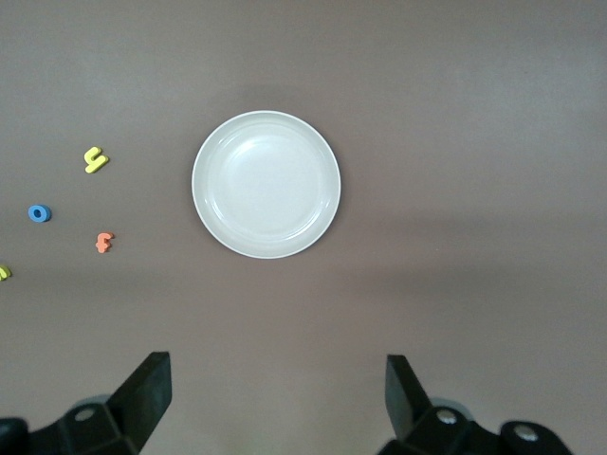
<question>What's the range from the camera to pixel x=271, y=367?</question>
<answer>58.3 cm</answer>
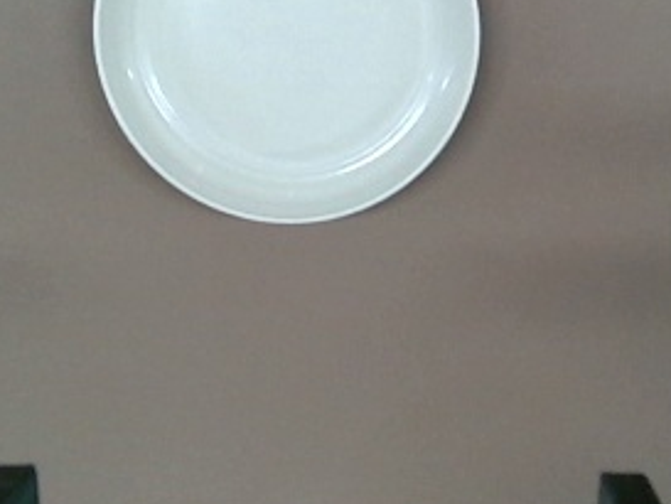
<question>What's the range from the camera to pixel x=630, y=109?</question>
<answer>51.3 cm</answer>
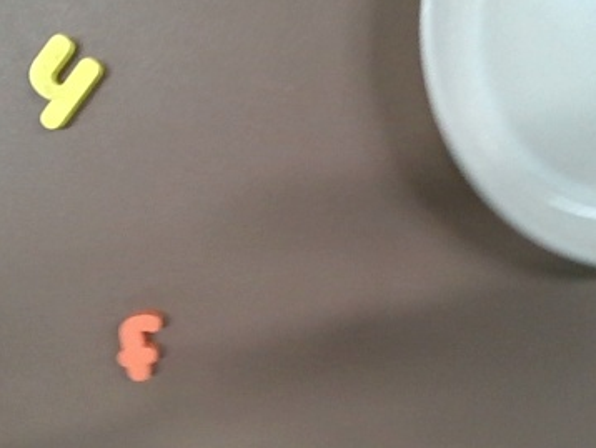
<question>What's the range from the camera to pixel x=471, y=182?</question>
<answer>28.0 cm</answer>
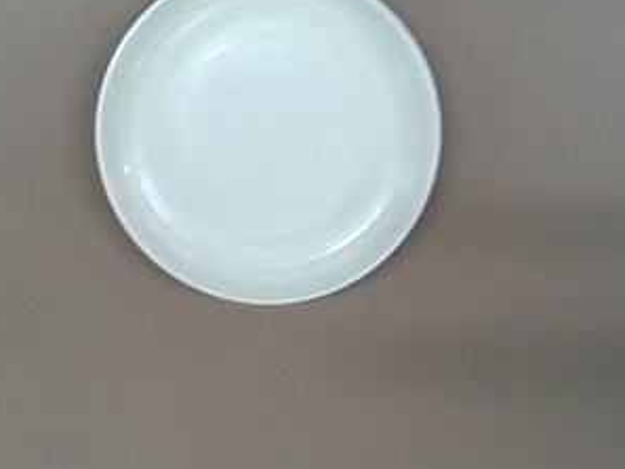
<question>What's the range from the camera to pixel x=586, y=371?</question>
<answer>53.8 cm</answer>
